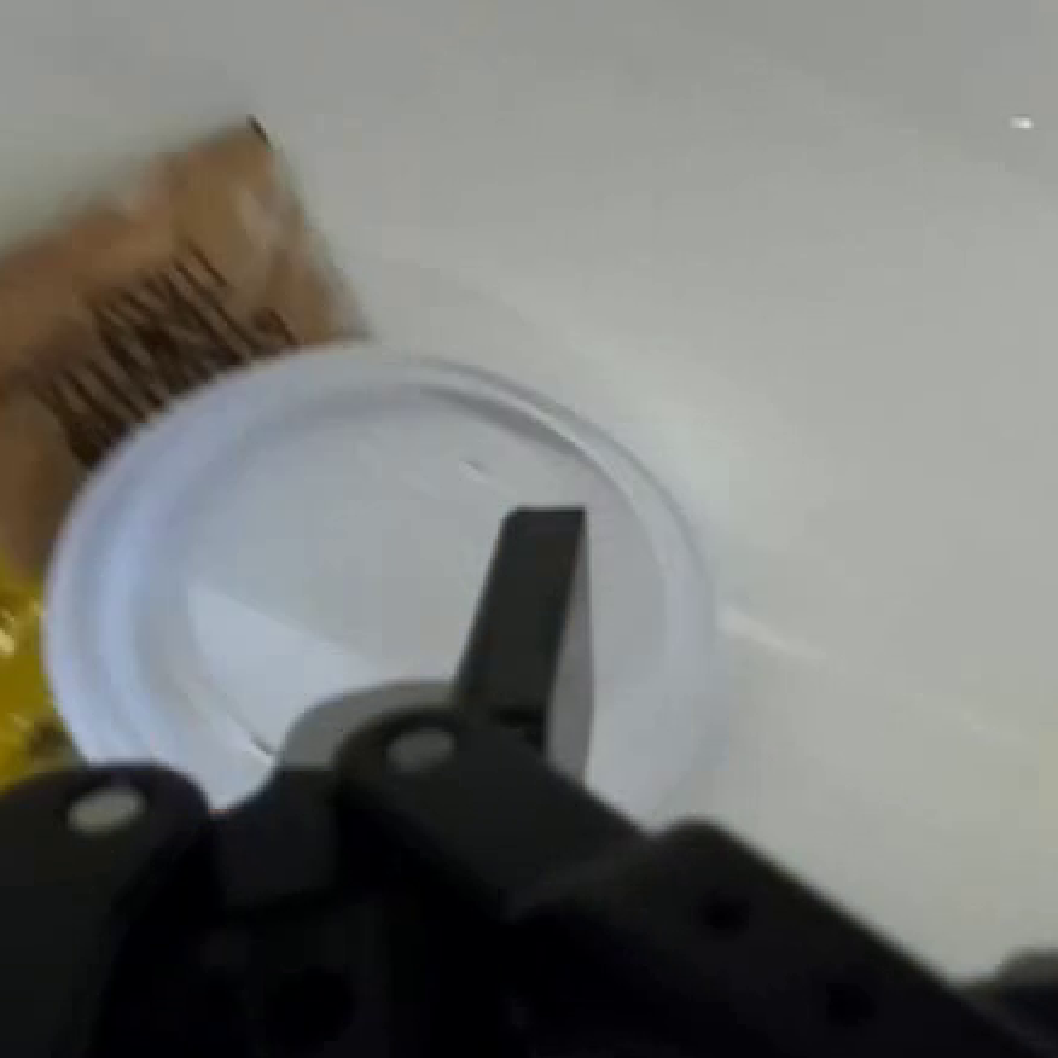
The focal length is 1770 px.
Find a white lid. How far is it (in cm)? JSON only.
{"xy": [274, 551], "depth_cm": 25.8}
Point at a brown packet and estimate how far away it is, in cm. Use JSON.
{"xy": [177, 286], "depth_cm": 24.2}
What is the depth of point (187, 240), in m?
0.241
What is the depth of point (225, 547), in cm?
25.7
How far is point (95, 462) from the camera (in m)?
0.250
